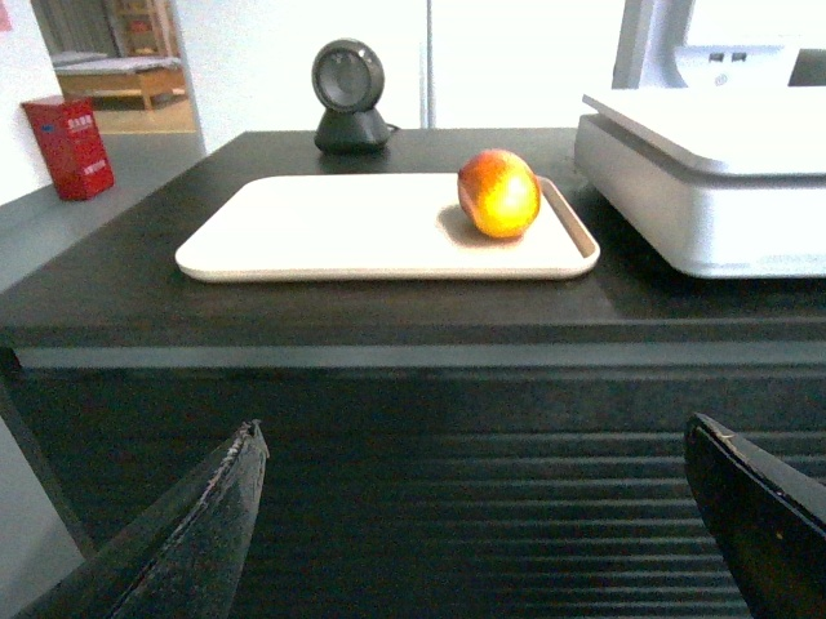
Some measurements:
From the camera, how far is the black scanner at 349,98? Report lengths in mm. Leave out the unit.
671
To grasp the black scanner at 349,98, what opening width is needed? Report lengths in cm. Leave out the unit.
8.3
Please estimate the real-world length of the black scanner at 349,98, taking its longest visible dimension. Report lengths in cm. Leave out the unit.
13.8
